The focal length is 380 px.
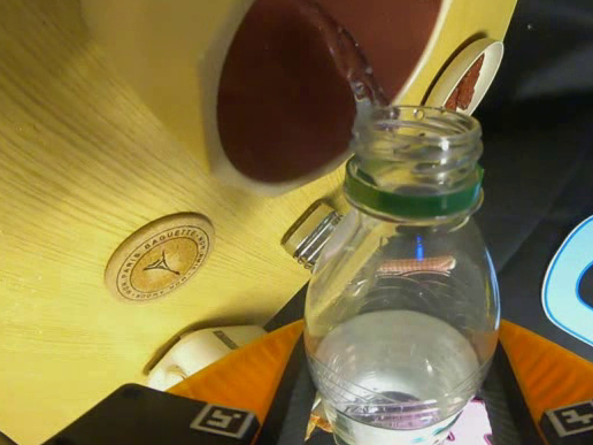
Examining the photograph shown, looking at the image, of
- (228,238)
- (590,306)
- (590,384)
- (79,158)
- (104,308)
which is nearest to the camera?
(590,384)

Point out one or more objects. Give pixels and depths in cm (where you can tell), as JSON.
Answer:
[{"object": "bottle", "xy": [401, 289], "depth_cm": 9.4}, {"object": "cup", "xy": [271, 41]}]

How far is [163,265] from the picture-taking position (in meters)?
0.266

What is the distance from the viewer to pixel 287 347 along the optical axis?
128mm

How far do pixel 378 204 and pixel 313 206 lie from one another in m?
0.321

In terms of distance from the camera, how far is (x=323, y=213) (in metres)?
0.396

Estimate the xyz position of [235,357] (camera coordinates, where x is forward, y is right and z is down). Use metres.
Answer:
(0.122, -0.024, 0.053)

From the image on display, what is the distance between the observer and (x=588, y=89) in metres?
0.615

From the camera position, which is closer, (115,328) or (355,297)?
(355,297)

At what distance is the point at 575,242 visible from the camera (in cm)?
56.1

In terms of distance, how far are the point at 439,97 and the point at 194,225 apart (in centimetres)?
34.0

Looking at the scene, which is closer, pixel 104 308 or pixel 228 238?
pixel 104 308

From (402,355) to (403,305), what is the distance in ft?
0.059

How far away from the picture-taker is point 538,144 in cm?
62.3

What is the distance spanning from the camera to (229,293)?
399 millimetres

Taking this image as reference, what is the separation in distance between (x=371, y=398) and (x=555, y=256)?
0.642 meters

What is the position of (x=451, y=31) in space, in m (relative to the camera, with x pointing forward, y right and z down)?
(0.352, 0.168, -0.251)

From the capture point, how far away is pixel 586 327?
0.524m
